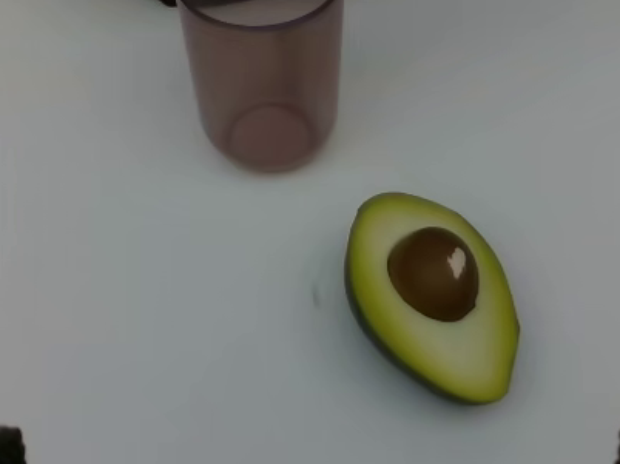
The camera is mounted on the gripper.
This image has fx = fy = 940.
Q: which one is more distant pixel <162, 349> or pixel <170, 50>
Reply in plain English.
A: Pixel <170, 50> is further away.
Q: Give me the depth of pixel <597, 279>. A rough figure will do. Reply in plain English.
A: Close to 419 mm.
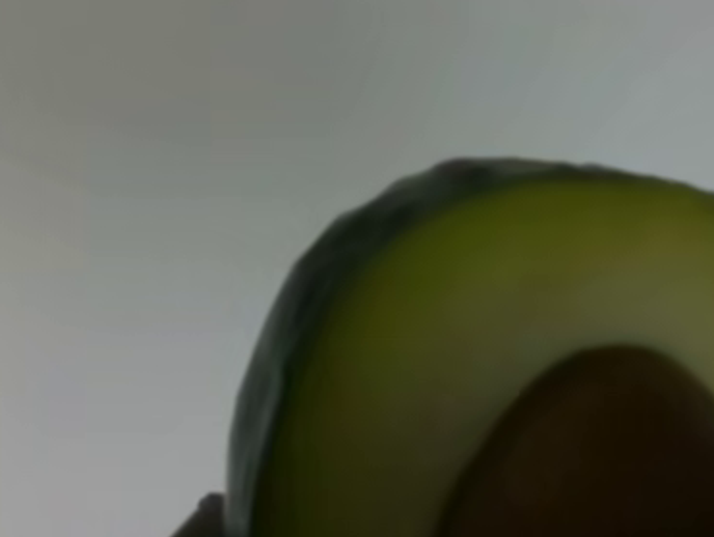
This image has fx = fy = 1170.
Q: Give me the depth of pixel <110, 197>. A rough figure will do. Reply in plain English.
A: Close to 213 mm.
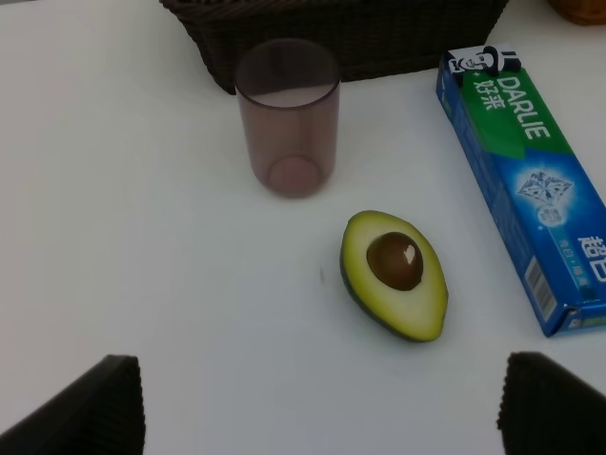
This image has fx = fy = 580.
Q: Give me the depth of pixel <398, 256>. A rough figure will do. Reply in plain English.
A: Close to 348 mm.
